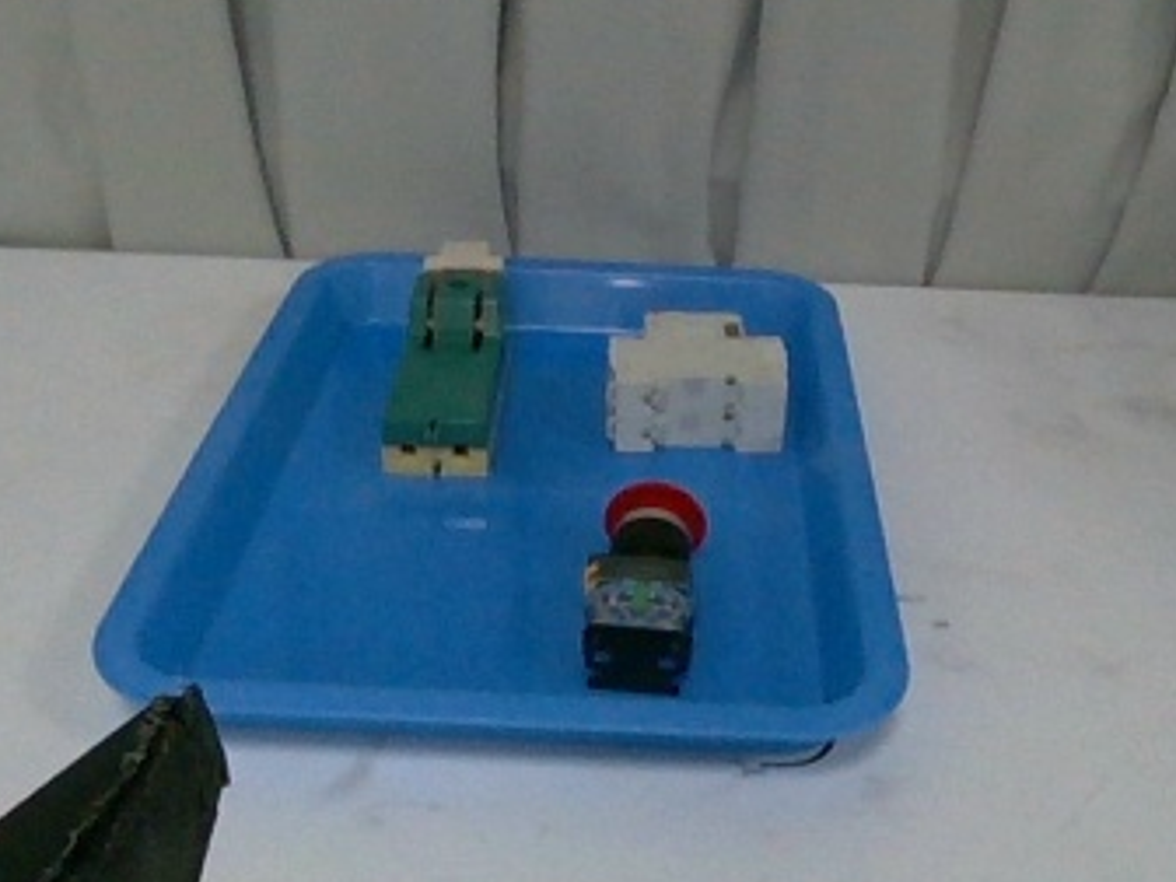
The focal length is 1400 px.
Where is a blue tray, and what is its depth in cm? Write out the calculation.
Location: (323, 610)
Opposite edges: (183, 478), (878, 524)
Size in the image = sqrt((878 - 183)**2 + (524 - 478)**2) = 697 px
Physical size ~ 26.0 cm
Distance = focal length * physical size / size in the image = 1400 * 26.0 / 697 = 52.2 cm
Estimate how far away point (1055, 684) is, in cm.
49.0
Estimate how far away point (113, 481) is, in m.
0.579
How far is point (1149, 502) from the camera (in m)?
0.590
